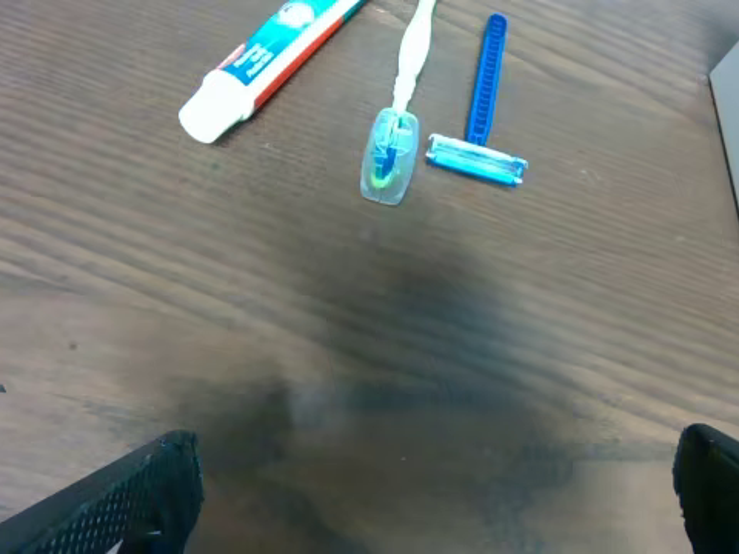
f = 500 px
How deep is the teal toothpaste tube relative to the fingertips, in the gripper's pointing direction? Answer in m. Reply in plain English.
It's 0.154 meters.

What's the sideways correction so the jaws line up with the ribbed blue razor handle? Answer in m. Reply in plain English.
Roughly 0.036 meters right.

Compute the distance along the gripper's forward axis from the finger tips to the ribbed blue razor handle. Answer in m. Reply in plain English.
About 0.220 meters.

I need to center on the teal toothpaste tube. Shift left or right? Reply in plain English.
For the teal toothpaste tube, it's left.

